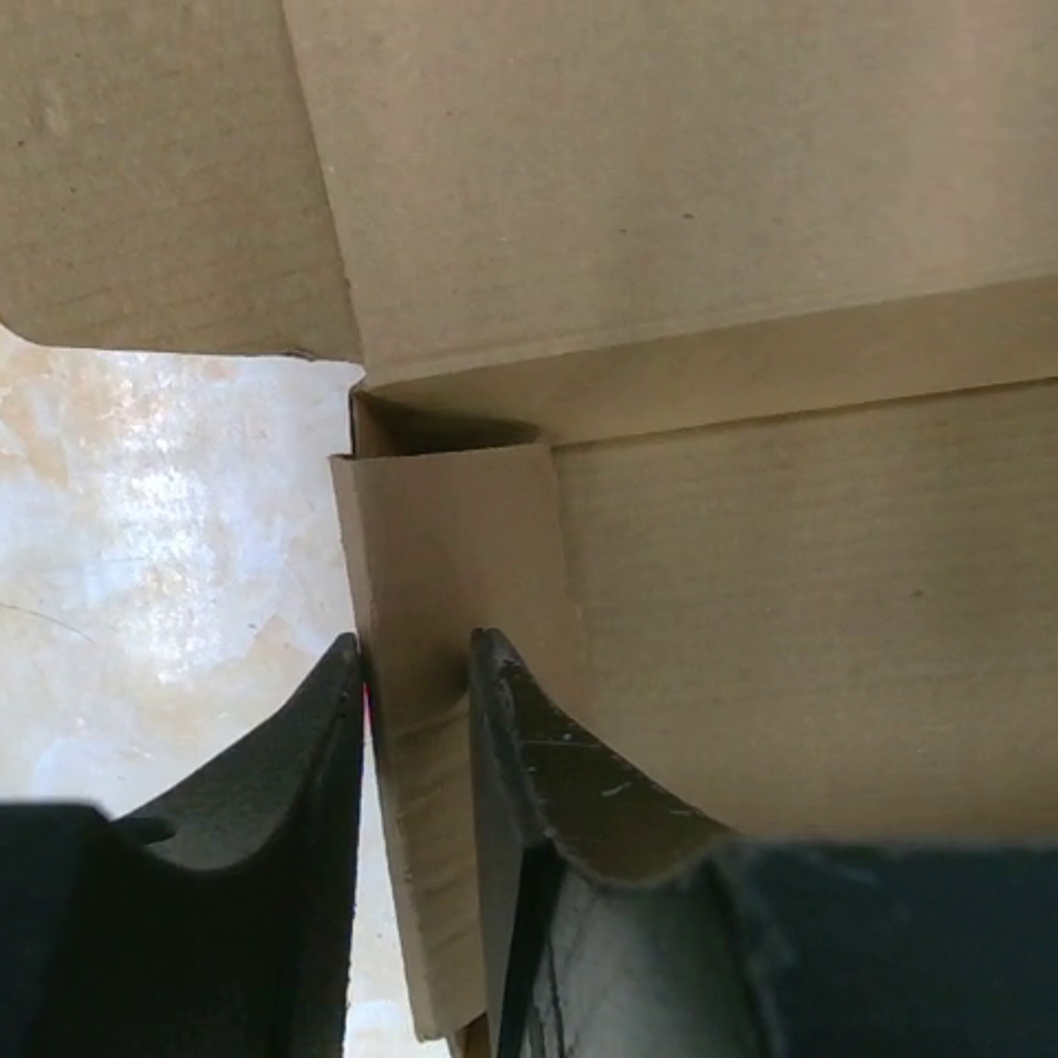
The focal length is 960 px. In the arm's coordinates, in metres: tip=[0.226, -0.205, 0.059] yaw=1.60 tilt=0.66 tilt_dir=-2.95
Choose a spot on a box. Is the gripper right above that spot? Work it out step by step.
Box: at (904, 552)
Spot straight below the gripper: (449, 578)
Error right in the picture ≈ 0.084 m
Error up in the picture ≈ 0.010 m
Picture right, in the arm's axes = (cos(yaw), sin(yaw)) = (cos(1.60), sin(1.60)) = (-0.029, 1.000)
Picture up, in the arm's axes = (-sin(yaw), cos(yaw)) = (-1.000, -0.029)
Move = error right × picture right + error up × picture up = 0.084 × (-0.029, 1.000) + 0.010 × (-1.000, -0.029) = (-0.012, 0.084) m
Goal = tip + move = (0.226, -0.205) + (-0.012, 0.084) = (0.214, -0.121) m
Distance to move = √((-0.012)² + 0.084²) = 0.085 m
Lined up (within 0.02 m)? 0.085 ≥ 0.02, so no
